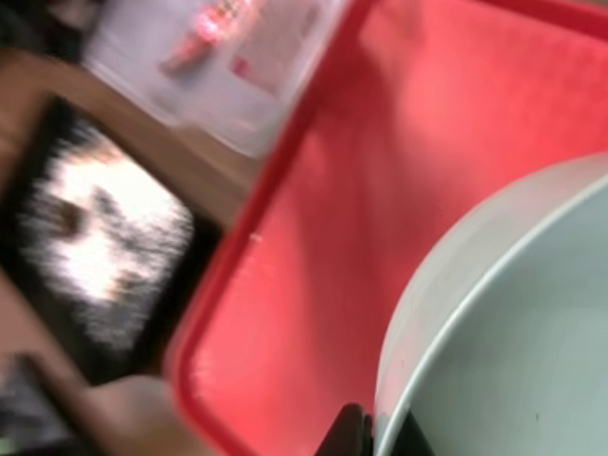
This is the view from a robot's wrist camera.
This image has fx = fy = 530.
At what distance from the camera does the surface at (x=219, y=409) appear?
Roughly 439 millimetres.
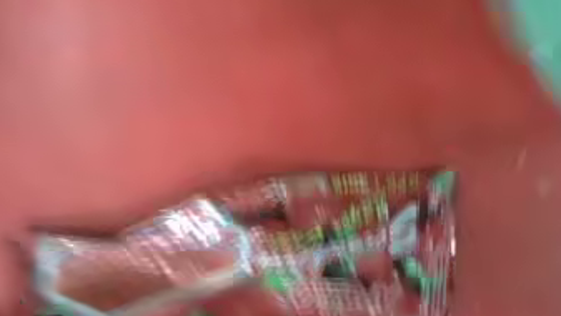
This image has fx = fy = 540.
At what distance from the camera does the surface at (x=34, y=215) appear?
Roughly 177 millimetres.
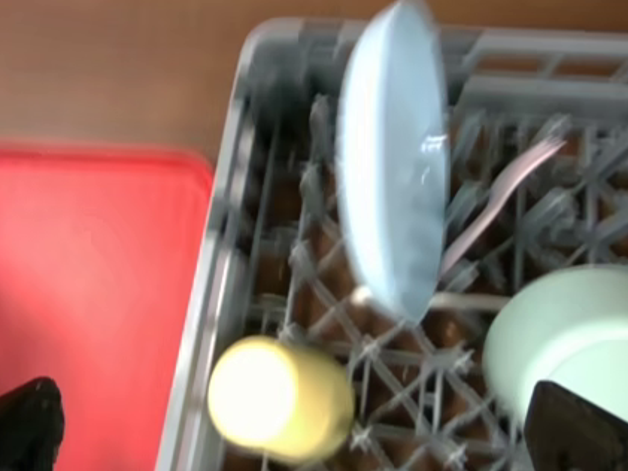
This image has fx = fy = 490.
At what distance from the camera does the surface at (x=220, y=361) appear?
Roughly 281 millimetres.
